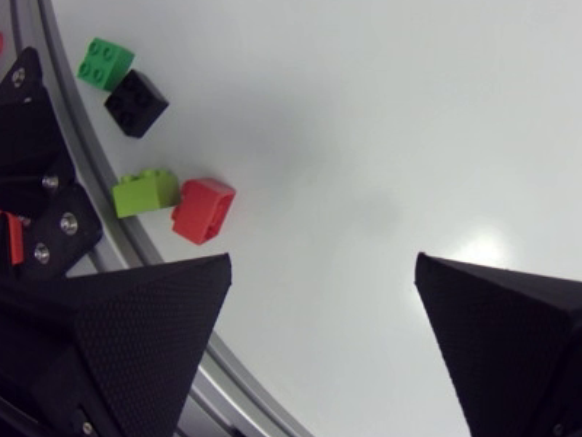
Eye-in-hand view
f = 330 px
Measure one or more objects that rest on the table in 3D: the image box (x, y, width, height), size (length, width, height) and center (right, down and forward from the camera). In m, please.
1. red toy block: [172, 178, 64, 67]; [0.034, 0.024, 0.031]; [-0.050, -0.006, 0.190] m
2. black toy block: [105, 70, 64, 68]; [0.035, 0.033, 0.021]; [-0.102, -0.071, 0.192] m
3. green toy block: [77, 38, 57, 54]; [0.037, 0.030, 0.022]; [-0.136, -0.102, 0.191] m

